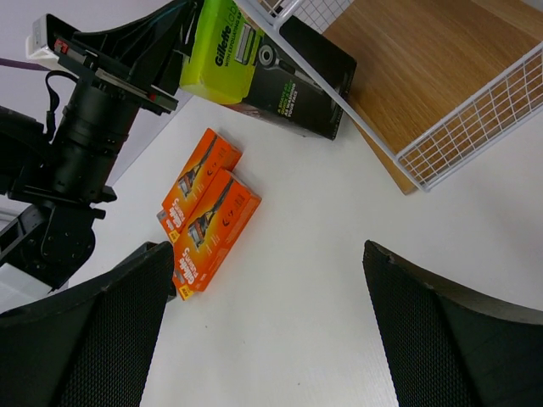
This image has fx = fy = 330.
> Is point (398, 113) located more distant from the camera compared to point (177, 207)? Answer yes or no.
No.
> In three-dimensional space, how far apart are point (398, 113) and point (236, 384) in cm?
Approx. 39 cm.
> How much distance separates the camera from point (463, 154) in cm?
Approx. 32 cm.
